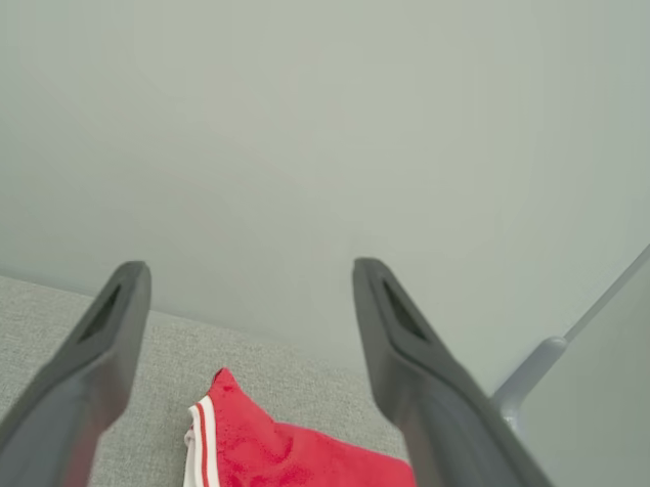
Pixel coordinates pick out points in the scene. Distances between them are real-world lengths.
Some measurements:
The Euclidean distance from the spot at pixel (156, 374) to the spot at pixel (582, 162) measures fifty-seven centimetres.
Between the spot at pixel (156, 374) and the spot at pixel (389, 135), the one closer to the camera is the spot at pixel (156, 374).
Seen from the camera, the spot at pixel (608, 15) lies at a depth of fifty-seven centimetres.
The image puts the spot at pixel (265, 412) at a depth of thirty-three centimetres.
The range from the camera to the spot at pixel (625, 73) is sixty-one centimetres.
